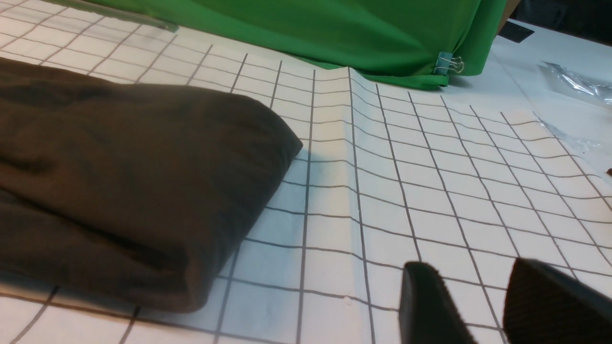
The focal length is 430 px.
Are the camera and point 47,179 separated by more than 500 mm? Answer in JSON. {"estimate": false}
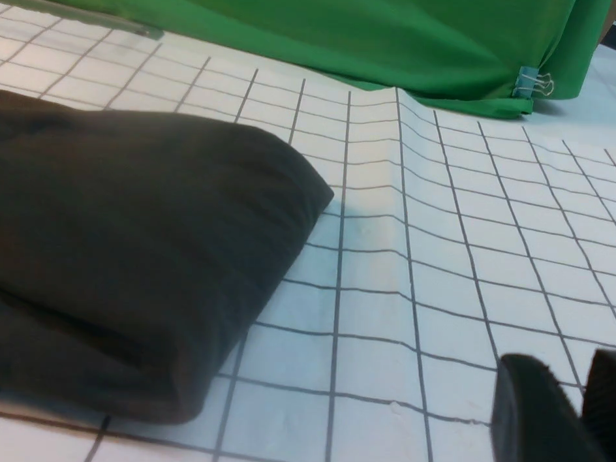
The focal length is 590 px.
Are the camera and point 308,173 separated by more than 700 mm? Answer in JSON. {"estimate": false}
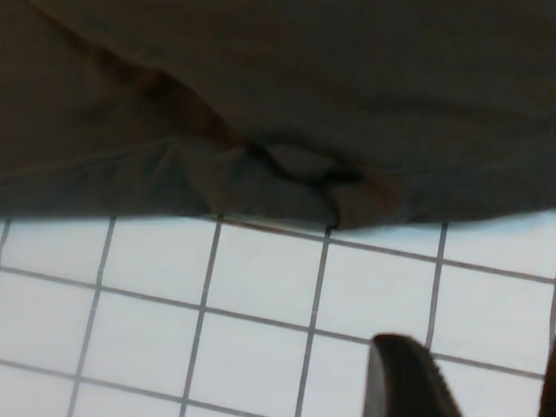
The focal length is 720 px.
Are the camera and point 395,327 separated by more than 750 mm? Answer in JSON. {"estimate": false}
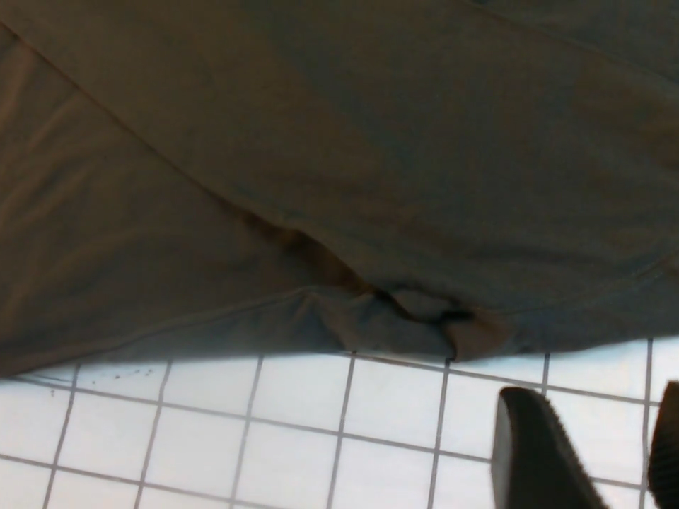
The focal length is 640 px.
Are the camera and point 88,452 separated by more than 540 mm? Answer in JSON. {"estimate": false}
